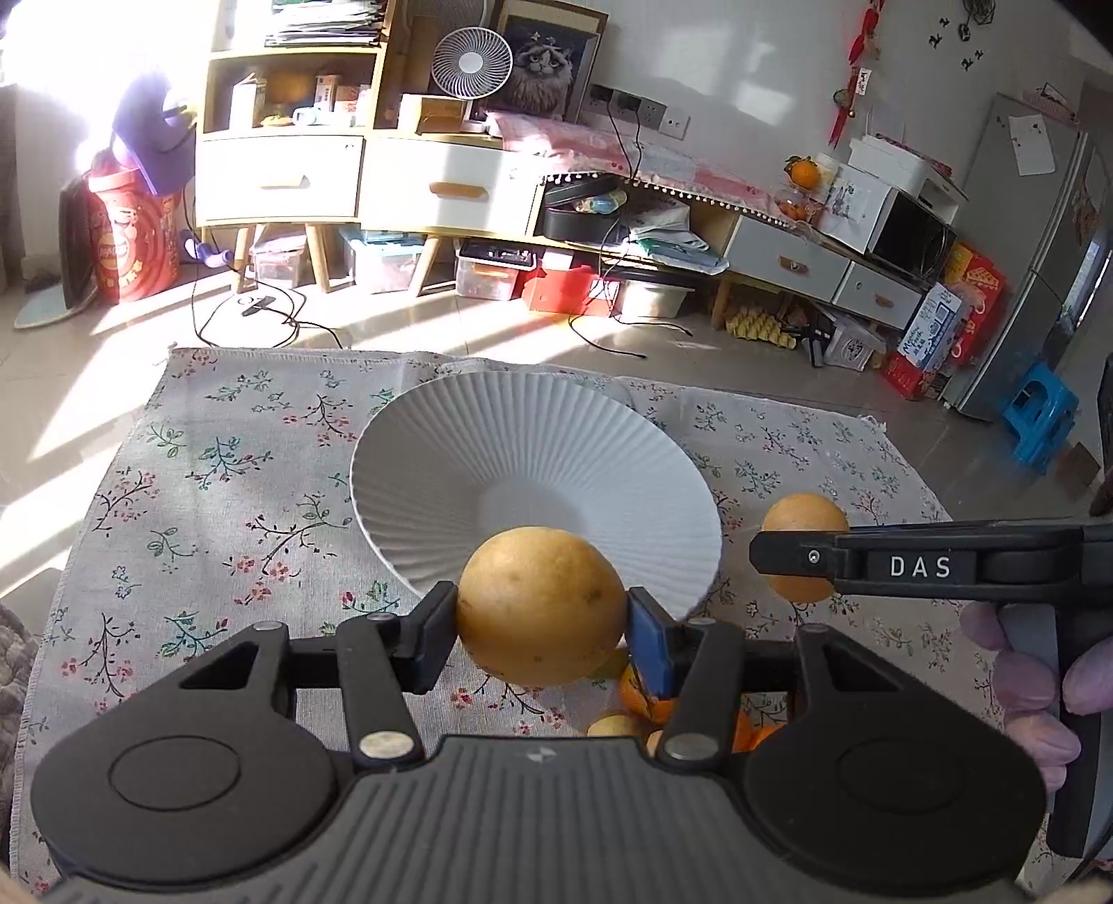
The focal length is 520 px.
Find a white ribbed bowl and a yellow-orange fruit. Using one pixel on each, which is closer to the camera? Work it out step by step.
White ribbed bowl: pixel (445, 445), depth: about 24.6 cm
Yellow-orange fruit: pixel (541, 605), depth: about 10.8 cm
Compare the depths: 10.8 < 24.6
Answer: yellow-orange fruit
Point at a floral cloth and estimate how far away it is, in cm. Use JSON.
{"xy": [208, 501], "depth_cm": 20.2}
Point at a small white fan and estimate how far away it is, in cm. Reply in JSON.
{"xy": [471, 62], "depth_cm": 68.1}
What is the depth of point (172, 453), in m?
0.213
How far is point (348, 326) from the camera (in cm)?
80.3
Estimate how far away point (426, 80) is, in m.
0.696
